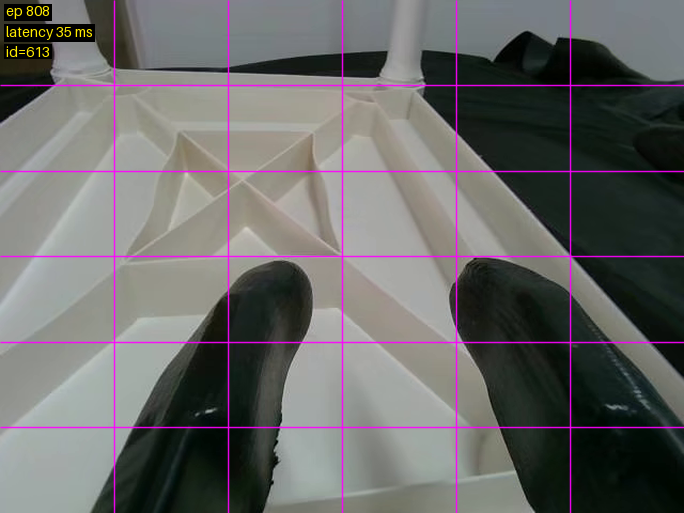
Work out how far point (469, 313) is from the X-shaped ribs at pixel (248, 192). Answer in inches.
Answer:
approx. 6.4 inches
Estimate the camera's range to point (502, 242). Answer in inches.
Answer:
approx. 9.0 inches
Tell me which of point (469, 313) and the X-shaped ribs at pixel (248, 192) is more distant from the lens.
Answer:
the X-shaped ribs at pixel (248, 192)
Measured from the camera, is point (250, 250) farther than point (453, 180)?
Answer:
no
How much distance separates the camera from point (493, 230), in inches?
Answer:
approx. 9.3 inches
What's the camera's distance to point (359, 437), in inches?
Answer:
approx. 5.8 inches
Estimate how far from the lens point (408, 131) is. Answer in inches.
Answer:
approx. 14.1 inches
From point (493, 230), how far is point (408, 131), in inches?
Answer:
approx. 6.0 inches
